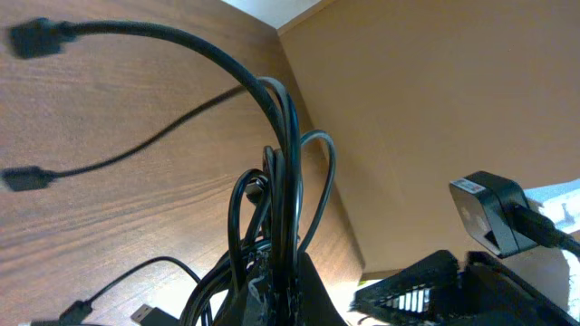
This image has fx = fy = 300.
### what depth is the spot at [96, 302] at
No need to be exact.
0.28 m

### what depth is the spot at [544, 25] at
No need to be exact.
0.65 m

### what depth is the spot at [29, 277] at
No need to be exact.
0.25 m

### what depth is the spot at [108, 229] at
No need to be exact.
0.31 m

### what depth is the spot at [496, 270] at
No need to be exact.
0.19 m

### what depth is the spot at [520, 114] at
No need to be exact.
0.69 m

